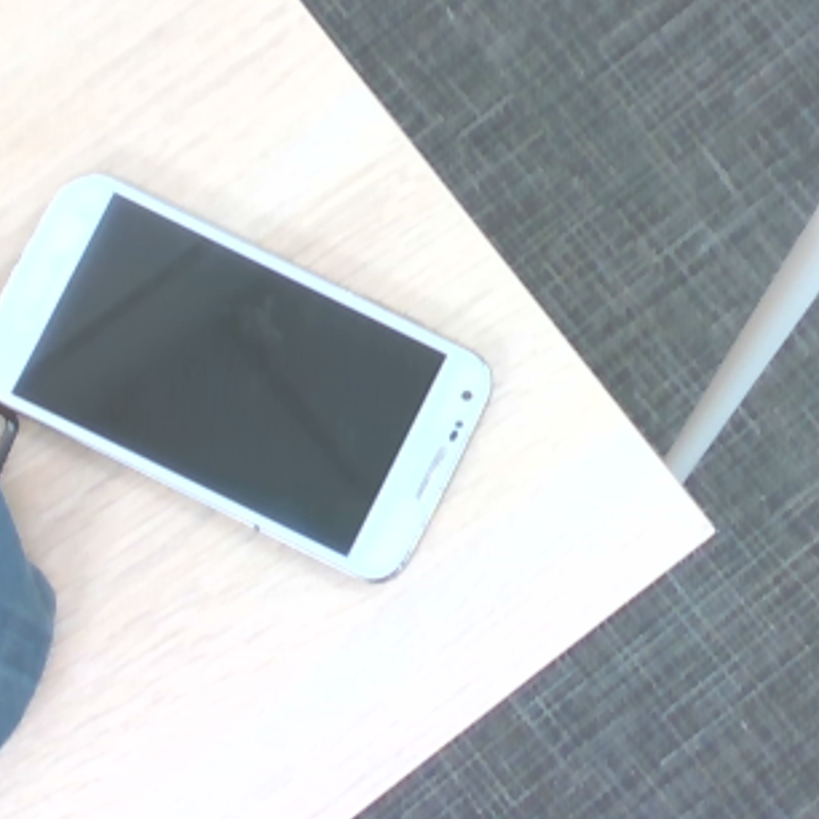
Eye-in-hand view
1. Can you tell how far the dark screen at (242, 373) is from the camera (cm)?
43.2 centimeters
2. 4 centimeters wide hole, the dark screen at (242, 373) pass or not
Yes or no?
no
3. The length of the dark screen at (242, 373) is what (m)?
0.098 meters
